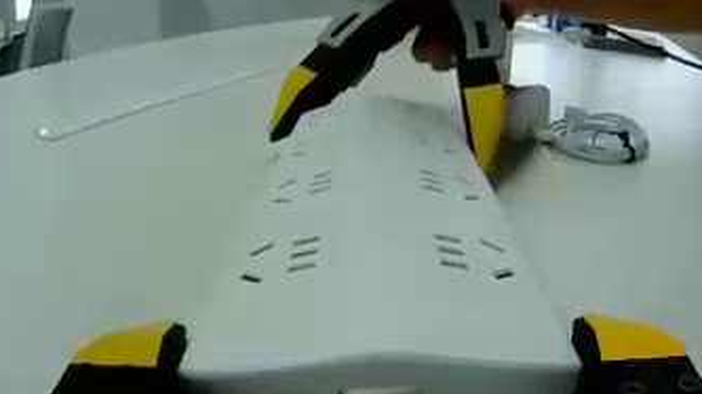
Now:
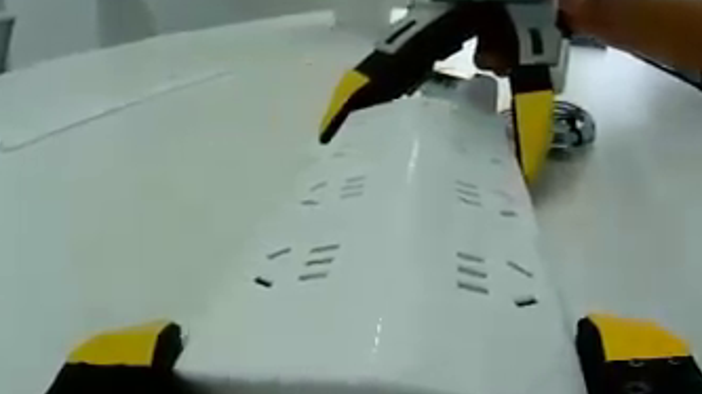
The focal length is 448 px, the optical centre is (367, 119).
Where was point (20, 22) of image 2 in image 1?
[77, 12]
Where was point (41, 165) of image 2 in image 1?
[81, 155]
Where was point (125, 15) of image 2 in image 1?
[187, 9]
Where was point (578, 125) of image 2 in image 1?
[631, 141]
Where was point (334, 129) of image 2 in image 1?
moved
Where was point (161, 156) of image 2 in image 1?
[199, 152]
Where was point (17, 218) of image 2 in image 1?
[50, 205]
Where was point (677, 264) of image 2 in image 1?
out of view
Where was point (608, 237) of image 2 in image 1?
[645, 261]
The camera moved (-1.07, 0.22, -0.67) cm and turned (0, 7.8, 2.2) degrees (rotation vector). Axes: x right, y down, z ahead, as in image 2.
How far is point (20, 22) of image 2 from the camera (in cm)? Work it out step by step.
Same point in image 1: (77, 12)
Lens distortion: too large to triangulate
Depth ≈ 218.3 cm
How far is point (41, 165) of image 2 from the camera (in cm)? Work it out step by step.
Same point in image 1: (81, 155)
Lens distortion: too large to triangulate
Depth ≈ 22.7 cm
